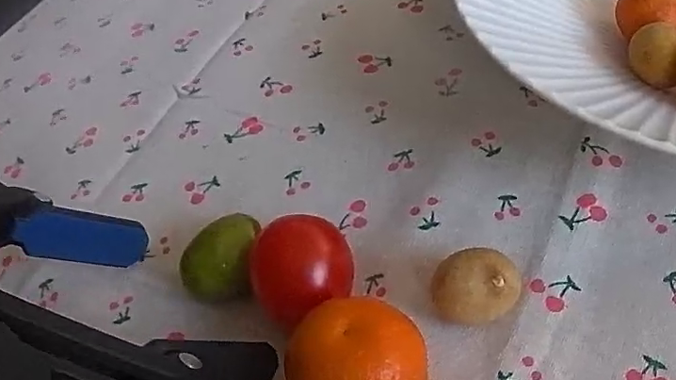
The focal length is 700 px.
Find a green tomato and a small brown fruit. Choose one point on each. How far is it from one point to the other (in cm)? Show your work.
Green tomato: at (217, 256), depth ~ 24.0 cm
Small brown fruit: at (477, 285), depth ~ 21.9 cm
Difference in the image plane ~ 9.0 cm
Depth difference = 24.0 - 21.9 = 2.1 cm
Distance = sqrt(difference in the image plane**2 + depth difference**2) = sqrt(9.0**2 + 2.1**2) = 9.2 cm
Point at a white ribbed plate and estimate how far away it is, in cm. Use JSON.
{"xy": [539, 4], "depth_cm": 28.8}
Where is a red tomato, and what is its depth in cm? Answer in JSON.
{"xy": [299, 270], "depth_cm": 22.3}
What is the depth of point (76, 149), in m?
0.315
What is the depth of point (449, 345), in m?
0.229
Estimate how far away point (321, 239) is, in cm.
22.8
